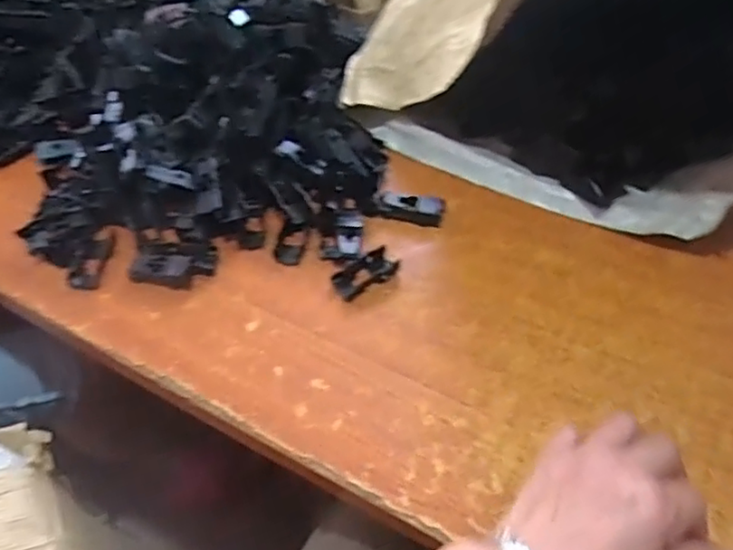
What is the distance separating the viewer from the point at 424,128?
595 mm

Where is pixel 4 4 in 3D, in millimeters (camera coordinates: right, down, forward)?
(-360, -268, 640)

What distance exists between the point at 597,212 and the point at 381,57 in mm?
242

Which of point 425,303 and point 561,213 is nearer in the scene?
point 425,303

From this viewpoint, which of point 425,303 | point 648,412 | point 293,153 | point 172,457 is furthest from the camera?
point 172,457

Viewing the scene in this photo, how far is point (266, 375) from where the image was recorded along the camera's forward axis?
0.459 meters

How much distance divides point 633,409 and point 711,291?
128 mm

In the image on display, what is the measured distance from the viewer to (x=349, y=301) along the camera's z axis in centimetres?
49.8

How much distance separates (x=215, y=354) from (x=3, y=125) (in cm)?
34.2

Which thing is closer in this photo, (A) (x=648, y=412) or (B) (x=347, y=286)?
(A) (x=648, y=412)

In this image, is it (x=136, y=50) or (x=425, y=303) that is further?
(x=136, y=50)

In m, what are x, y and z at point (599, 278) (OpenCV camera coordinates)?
(0.182, 0.002, 0.504)

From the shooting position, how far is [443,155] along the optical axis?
1.934ft

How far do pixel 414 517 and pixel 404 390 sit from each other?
0.287ft

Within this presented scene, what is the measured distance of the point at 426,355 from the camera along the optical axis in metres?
0.467

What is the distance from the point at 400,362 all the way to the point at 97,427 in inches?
19.96

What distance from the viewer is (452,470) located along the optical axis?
0.412m

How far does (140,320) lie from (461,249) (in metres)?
0.258

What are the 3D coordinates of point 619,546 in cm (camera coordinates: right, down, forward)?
(11.5, 12.3, 29.2)

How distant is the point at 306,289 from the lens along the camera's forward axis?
504 mm

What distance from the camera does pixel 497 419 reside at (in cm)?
43.5

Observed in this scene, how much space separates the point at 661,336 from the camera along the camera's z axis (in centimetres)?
47.2

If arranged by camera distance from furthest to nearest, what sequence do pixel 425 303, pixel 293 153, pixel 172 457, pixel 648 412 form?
pixel 172 457 → pixel 293 153 → pixel 425 303 → pixel 648 412
